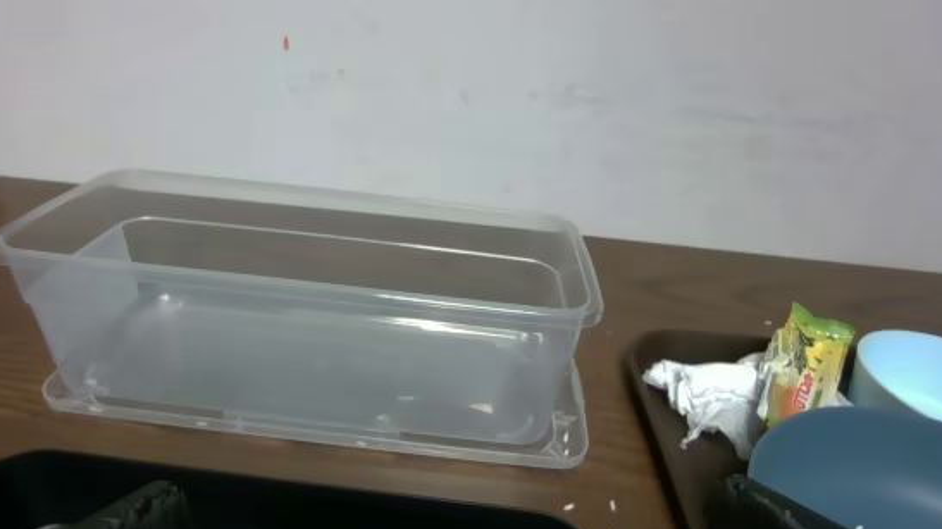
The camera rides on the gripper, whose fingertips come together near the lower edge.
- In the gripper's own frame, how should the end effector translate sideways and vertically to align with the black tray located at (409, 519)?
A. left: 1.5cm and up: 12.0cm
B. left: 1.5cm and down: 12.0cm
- B
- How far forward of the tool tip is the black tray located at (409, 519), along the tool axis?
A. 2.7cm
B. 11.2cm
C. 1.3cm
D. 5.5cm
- B
